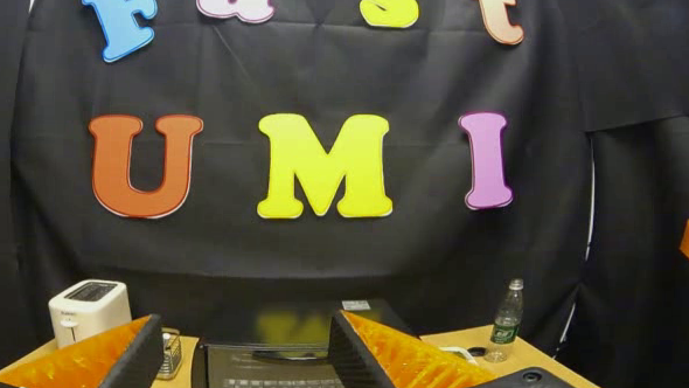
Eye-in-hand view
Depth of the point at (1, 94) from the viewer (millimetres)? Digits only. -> 601
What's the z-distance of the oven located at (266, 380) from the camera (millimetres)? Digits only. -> 457
